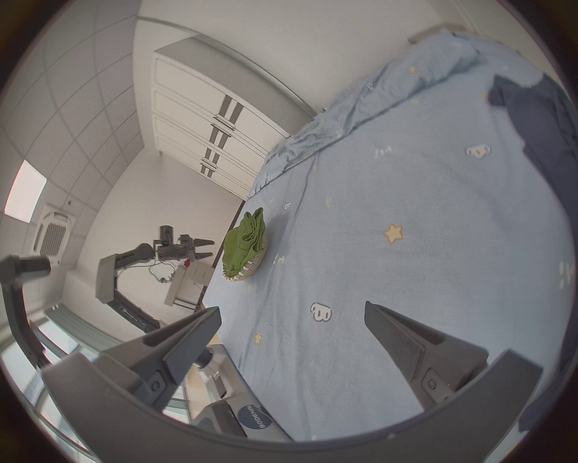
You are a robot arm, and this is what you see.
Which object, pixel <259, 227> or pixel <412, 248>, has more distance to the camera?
Pixel <259, 227> sits farther back.
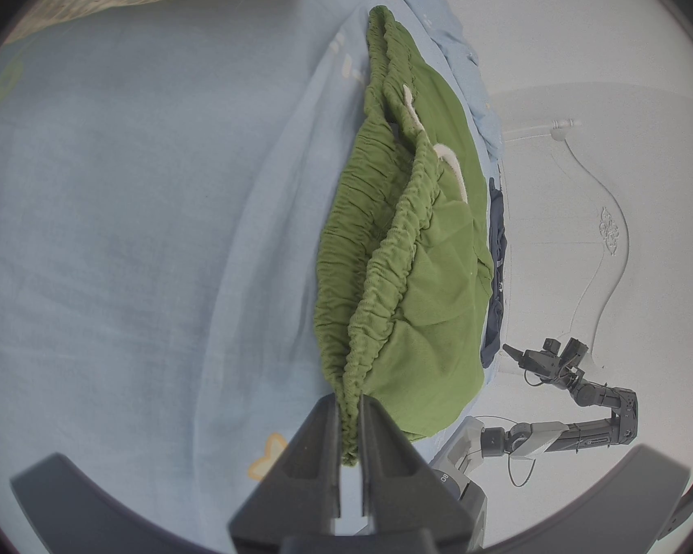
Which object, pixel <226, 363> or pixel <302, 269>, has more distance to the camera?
Pixel <302, 269> sits farther back.
